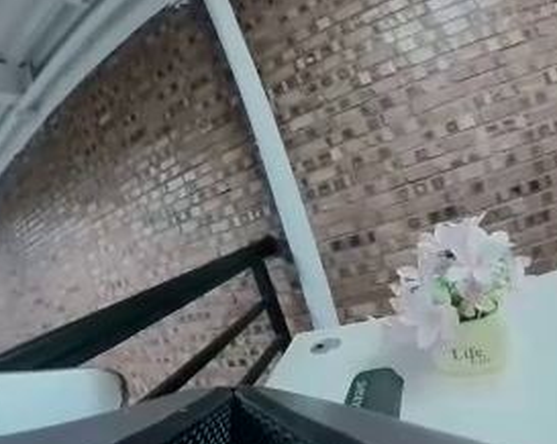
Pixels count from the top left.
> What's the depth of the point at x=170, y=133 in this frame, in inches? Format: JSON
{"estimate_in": 60.3}
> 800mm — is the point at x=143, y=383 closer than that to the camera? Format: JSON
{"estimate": false}
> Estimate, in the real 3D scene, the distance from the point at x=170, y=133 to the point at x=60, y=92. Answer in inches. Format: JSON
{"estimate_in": 46.2}
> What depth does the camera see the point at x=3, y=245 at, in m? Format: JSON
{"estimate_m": 2.468}
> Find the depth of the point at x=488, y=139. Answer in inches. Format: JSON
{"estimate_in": 41.4}
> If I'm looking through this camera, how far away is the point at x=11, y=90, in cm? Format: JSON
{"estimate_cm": 180.5}
